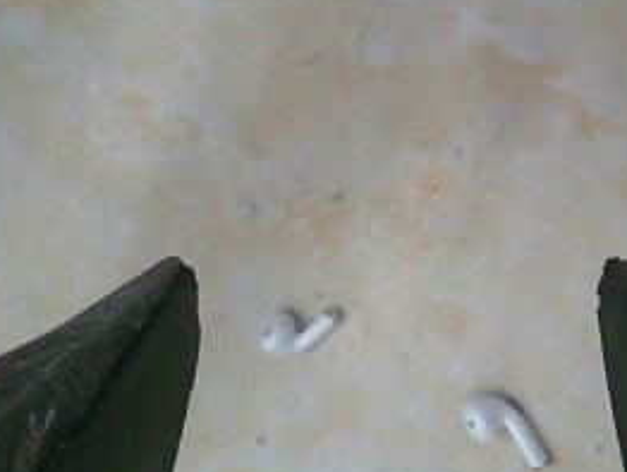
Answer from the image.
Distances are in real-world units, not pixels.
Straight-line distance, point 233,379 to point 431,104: 140 millimetres.
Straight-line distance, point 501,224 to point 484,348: 43 millimetres.
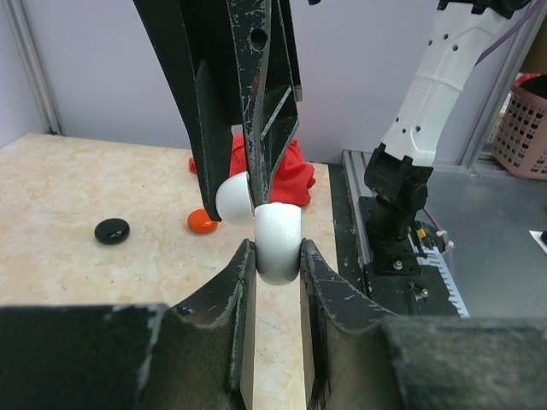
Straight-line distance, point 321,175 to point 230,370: 659 millimetres.
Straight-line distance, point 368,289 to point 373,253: 68 millimetres.
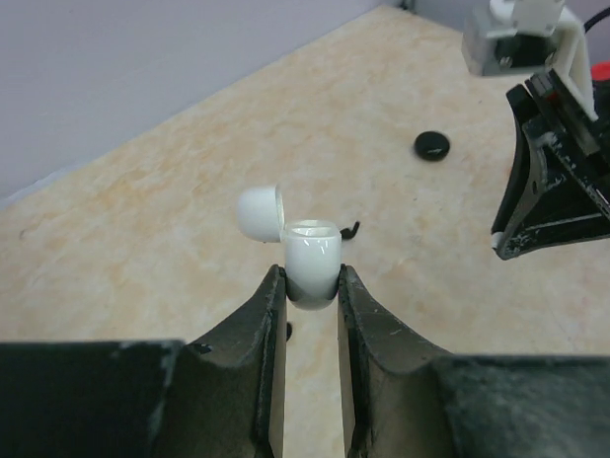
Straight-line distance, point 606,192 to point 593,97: 56 millimetres.
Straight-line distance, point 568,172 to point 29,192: 645 millimetres.
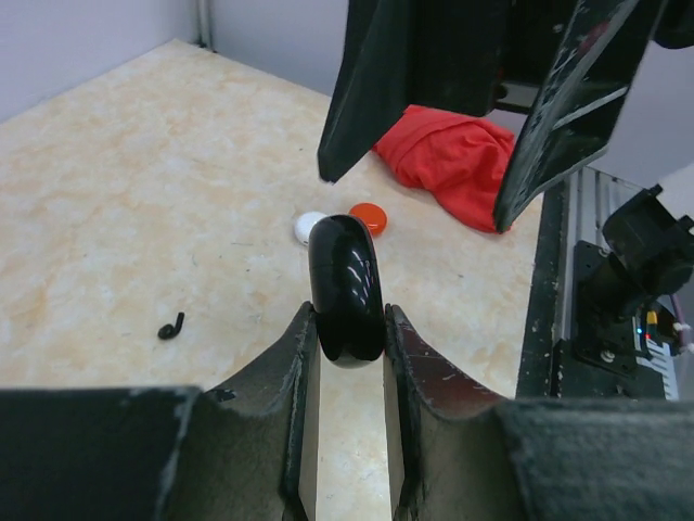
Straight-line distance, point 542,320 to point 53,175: 610 millimetres.
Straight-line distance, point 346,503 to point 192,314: 221 millimetres.
